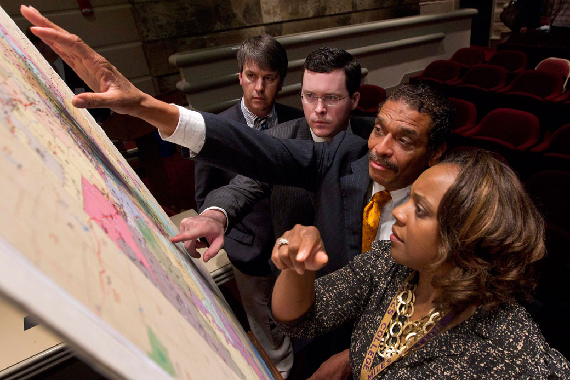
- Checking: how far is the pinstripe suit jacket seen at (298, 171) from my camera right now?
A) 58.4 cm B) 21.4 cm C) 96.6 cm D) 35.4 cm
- C)
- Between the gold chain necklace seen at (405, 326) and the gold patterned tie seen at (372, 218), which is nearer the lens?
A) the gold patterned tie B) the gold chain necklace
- B)
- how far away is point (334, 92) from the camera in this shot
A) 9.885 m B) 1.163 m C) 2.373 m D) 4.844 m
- B)
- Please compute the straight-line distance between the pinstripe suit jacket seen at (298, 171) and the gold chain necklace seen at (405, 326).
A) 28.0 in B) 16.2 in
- B)
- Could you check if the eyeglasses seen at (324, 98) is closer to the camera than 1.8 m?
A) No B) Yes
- B)
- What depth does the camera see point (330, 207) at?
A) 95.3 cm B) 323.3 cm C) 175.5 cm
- A)
